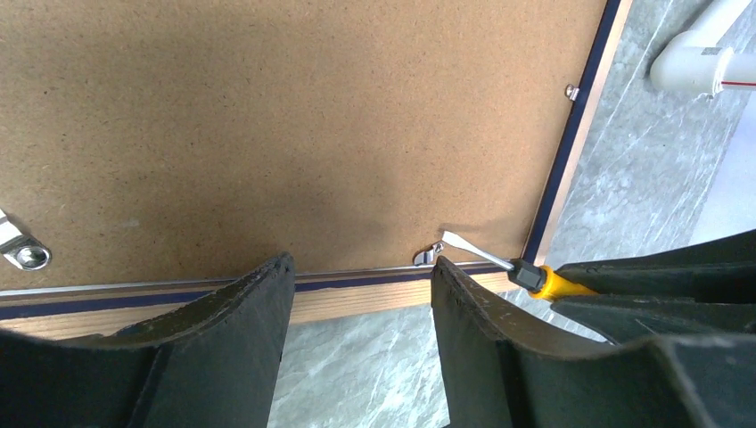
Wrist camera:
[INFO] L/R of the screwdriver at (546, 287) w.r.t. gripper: right
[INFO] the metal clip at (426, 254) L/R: right
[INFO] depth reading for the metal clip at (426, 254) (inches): 8.3
